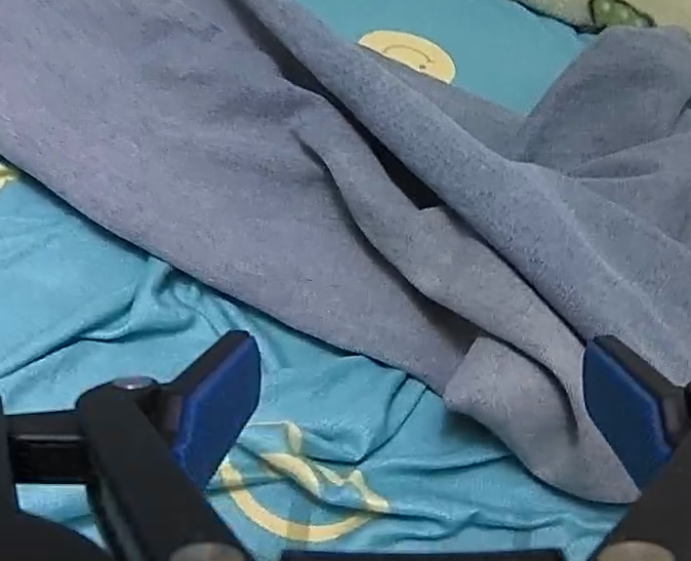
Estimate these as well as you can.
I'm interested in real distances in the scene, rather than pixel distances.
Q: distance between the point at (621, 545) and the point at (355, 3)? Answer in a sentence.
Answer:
In the real scene, the point at (621, 545) and the point at (355, 3) are separated by 49.2 centimetres, point to point.
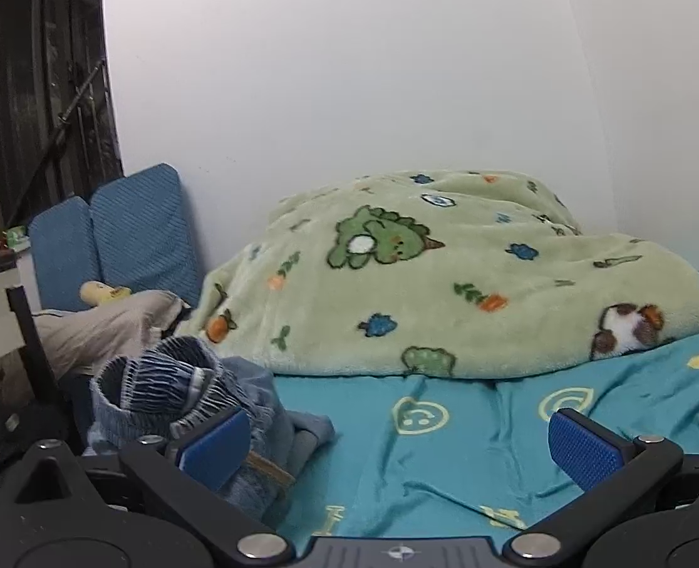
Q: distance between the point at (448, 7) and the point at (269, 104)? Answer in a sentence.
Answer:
In the real scene, the point at (448, 7) and the point at (269, 104) are separated by 57.4 centimetres, point to point.
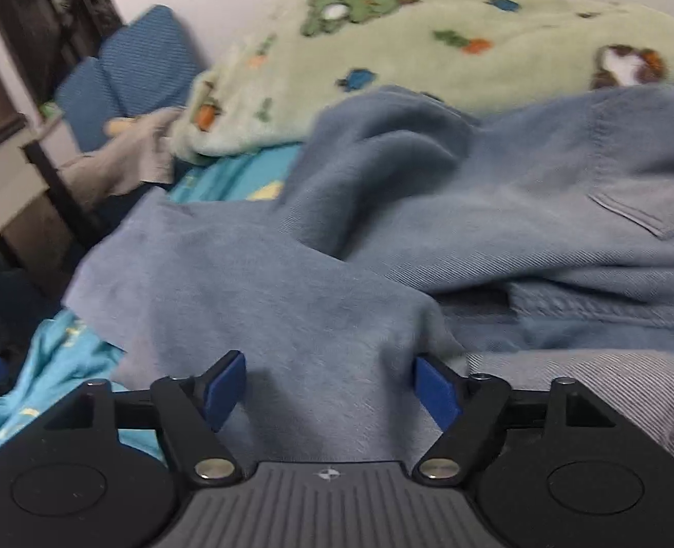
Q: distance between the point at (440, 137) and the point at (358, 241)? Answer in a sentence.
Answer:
In the real scene, the point at (440, 137) and the point at (358, 241) are separated by 13.8 centimetres, point to point.
